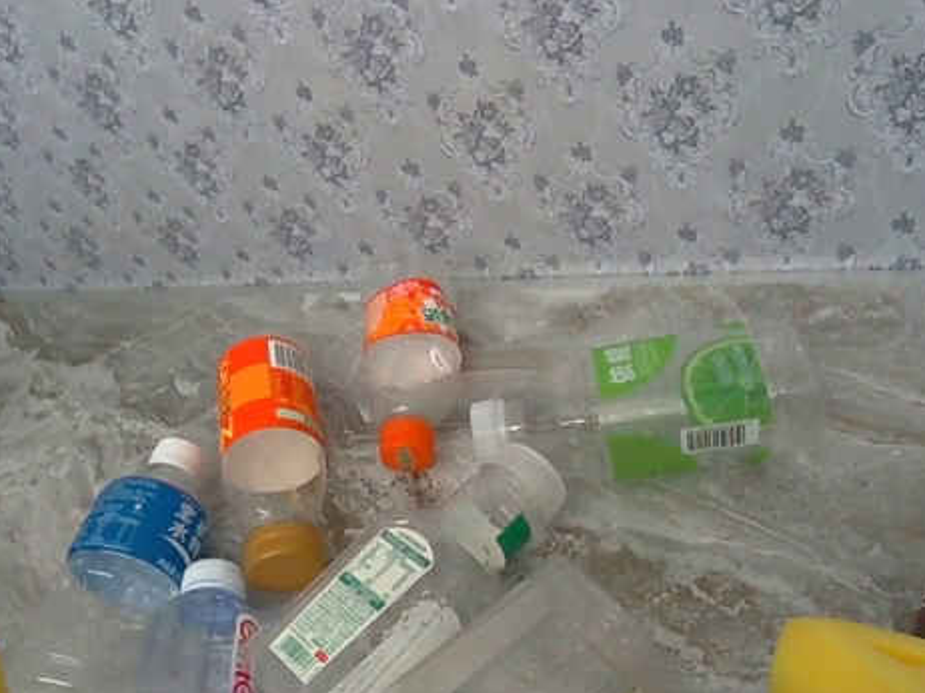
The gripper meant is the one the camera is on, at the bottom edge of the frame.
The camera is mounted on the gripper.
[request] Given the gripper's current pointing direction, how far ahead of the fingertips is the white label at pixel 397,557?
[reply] 0.197 meters.
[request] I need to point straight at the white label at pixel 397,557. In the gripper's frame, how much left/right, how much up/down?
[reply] Right: 0.007 meters; down: 0.143 meters.
